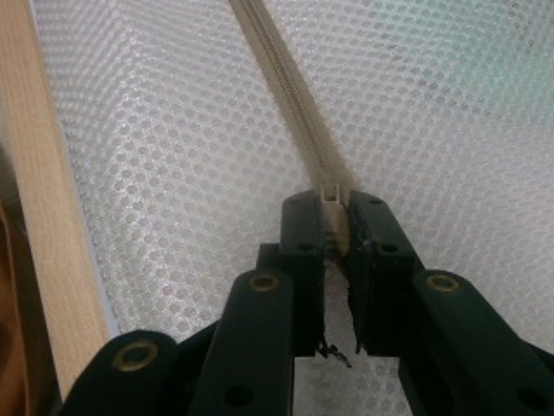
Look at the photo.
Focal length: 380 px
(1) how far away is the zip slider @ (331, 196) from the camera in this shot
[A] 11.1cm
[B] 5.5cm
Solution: A
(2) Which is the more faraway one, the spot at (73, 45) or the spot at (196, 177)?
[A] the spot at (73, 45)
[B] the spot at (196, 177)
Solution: A
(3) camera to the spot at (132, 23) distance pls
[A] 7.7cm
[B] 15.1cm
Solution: B
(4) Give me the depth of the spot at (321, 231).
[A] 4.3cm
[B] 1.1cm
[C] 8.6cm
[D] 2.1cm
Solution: C
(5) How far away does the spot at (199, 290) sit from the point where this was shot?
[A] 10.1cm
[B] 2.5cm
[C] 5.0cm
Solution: A
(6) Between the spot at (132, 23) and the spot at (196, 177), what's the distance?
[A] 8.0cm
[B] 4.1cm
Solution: A
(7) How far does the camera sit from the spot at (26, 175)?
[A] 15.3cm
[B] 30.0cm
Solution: A
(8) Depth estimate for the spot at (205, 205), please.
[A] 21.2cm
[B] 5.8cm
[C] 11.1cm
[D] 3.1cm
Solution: C
